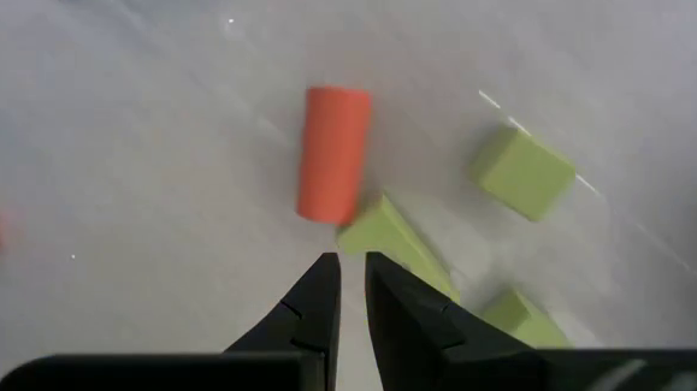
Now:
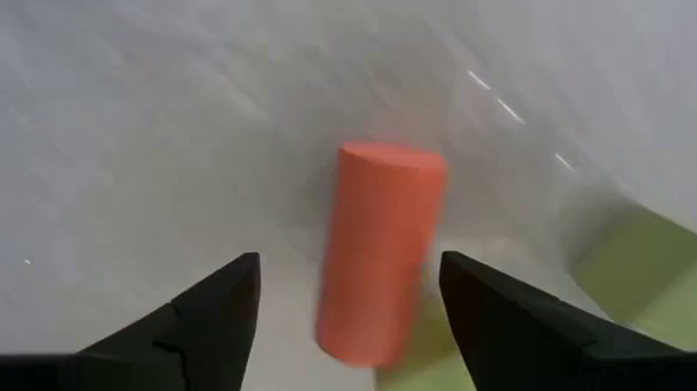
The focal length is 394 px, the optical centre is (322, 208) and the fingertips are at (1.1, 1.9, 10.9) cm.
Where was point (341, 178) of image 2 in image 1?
[308, 108]
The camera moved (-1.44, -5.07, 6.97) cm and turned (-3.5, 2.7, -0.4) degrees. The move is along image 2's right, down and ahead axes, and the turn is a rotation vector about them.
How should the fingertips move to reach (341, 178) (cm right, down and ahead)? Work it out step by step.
In image 1: (308, 108)
Lens distortion: small
Without the rotation = (308, 108) rotated by (3.5, -2.7, 0.4) degrees = (290, 81)
Parallax in y = 81 - 178 = -97 px
Pixels from centre = 81 - 208 = -127 px
Depth = (focal length × move down - pixels from centre × move ahead) / parallax = (394 × (-5.07) - (-127) × 6.97) / (-97) = (-1997.58 - (-885.19)) / (-97) = -1112.39 / (-97) = 11.5 cm
Right of the camera = (x - centre x) × depth / focal length = (341 - 322) × 11.5 / 394 = 0.6 cm
Down from the camera = (y - centre y) × depth / focal length = (178 - 208) × 11.5 / 394 = -0.9 cm
From the fingertips = (right, down, depth) - fingertips = (0.6, -0.9, 11.5) - (1.1, 1.9, 10.9) = (-0.5, -2.8, 0.6) cm
Between the fingers? no
